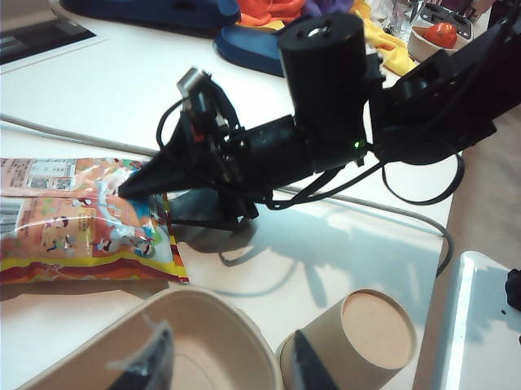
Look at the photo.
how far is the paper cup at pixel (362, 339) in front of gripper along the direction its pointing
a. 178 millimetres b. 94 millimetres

b

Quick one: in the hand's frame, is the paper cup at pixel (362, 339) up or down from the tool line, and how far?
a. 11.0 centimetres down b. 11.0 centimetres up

a

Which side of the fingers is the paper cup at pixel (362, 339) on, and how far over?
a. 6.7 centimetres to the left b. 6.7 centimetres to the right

b

